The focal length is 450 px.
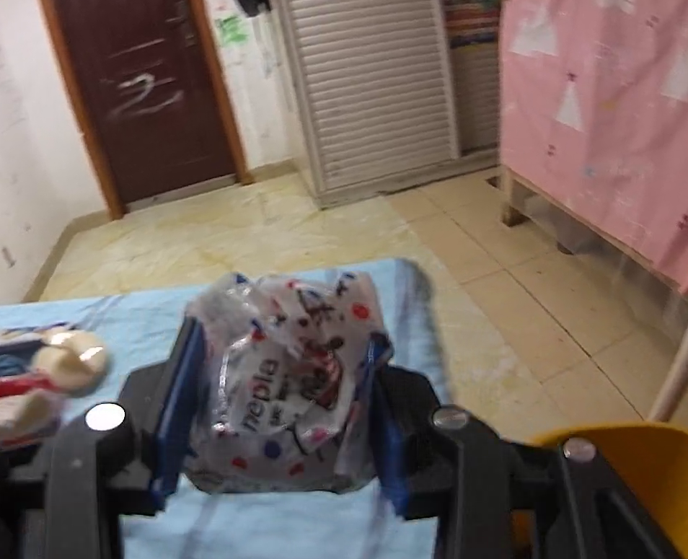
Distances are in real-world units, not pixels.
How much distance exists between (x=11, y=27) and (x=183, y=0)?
1034mm

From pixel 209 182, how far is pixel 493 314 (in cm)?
189.4

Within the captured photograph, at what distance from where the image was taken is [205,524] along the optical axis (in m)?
0.188

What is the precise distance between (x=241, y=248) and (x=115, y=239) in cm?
85.0

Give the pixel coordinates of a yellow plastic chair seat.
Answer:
(658, 496)

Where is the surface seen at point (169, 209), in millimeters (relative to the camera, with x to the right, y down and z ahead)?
(-1015, -402, 2437)

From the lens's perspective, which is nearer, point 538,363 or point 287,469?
point 287,469

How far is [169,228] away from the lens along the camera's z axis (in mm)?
2239

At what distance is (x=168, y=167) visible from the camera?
2.451 metres

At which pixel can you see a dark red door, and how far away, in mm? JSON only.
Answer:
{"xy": [139, 63], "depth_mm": 2084}

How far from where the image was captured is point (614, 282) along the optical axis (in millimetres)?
1248

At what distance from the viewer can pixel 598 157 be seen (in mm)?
1151

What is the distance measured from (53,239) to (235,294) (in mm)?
2612

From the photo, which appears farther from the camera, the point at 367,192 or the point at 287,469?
the point at 367,192

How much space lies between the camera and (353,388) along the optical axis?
9.6cm

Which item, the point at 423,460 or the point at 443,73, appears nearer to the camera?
the point at 423,460

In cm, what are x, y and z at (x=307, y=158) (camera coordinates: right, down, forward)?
(-16.5, -56.5, 202.1)

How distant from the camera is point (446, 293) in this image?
59.45 inches

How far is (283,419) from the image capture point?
9.2 cm
